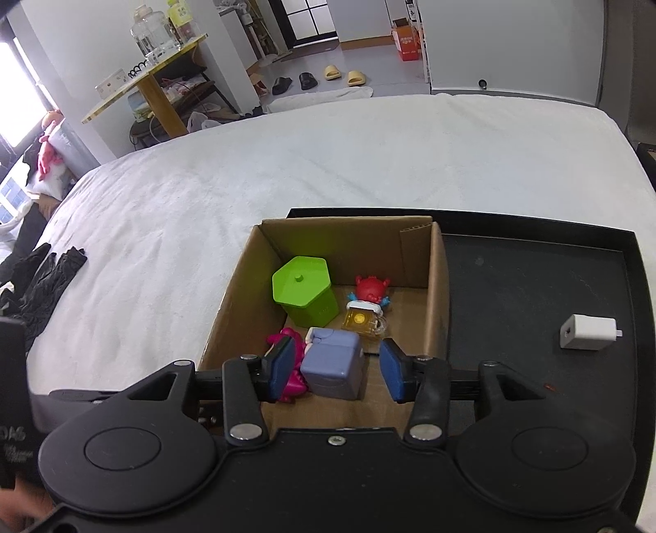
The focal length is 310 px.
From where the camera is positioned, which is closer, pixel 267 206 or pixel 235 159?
pixel 267 206

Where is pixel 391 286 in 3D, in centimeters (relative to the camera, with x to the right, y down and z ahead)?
(5.1, 1.3, 27.9)

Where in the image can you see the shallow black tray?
(533, 287)

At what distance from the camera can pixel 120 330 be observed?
0.375m

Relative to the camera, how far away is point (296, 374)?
238 millimetres

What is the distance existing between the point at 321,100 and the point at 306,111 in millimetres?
1138

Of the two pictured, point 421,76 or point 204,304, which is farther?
point 421,76

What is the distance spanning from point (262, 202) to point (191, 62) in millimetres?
1372

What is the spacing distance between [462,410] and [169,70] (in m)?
1.766

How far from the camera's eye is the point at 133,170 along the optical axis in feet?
2.419

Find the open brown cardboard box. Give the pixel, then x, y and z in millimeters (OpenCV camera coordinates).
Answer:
[434,287], at (59, 9, 178)

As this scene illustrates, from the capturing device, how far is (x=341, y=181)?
16.47 inches

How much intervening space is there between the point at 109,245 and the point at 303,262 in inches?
21.76

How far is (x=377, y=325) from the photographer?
250mm

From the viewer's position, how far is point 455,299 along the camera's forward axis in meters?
0.271

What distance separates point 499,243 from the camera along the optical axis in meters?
0.285

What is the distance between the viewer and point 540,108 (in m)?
0.400

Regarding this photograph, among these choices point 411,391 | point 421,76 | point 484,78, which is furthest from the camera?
point 421,76

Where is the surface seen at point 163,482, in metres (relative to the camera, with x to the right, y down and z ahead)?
(-0.030, 0.037, 0.037)

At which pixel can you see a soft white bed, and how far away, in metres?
[328, 163], 0.449 metres
